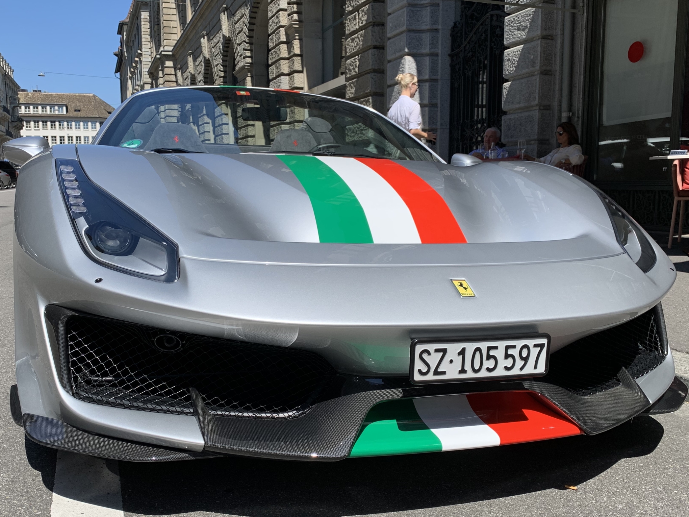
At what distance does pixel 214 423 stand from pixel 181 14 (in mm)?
36897

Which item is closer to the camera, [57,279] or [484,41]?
[57,279]

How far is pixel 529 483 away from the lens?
6.49 ft

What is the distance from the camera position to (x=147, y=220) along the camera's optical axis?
1.86 metres

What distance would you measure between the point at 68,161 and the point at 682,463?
2106 mm

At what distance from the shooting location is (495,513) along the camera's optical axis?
1.80 m

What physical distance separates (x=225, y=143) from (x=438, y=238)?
1.25 m

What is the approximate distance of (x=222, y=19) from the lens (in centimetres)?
2228

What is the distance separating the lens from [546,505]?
1863 mm

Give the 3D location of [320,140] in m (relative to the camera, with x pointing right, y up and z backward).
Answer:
(-0.11, 0.53, -3.22)

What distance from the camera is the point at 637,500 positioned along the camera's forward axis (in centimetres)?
190

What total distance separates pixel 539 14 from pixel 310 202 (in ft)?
23.0

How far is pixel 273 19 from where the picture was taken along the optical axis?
1681 centimetres

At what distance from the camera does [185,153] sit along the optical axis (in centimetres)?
271

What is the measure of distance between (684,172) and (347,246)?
5384 mm

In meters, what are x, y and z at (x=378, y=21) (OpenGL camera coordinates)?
(0.55, 3.82, -11.64)

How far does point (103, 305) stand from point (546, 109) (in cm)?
762

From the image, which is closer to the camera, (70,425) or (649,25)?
(70,425)

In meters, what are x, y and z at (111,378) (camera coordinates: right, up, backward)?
(-0.56, -0.29, -1.70)

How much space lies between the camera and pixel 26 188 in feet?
7.16

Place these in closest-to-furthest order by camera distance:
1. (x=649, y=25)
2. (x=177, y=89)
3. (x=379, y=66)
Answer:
(x=177, y=89), (x=649, y=25), (x=379, y=66)

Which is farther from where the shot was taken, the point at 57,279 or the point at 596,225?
the point at 596,225

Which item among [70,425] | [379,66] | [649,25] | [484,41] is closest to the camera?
[70,425]
